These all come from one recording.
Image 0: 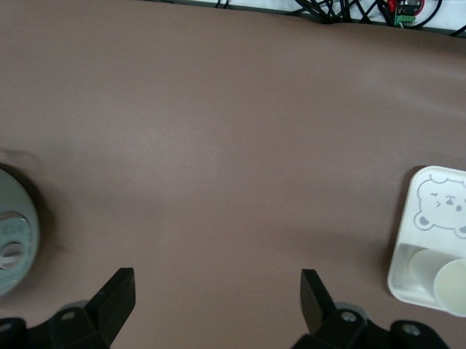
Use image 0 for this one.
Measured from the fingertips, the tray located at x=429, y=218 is 16.8 inches away.
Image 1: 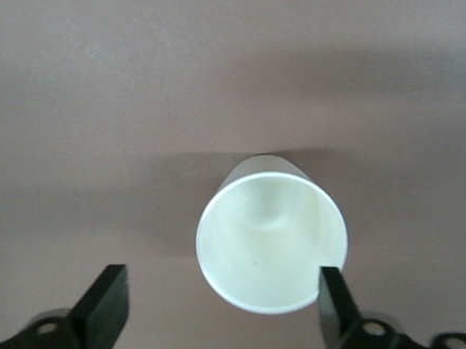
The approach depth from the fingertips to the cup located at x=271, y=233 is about 4.7 inches.
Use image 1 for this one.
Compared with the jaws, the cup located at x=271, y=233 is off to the right.
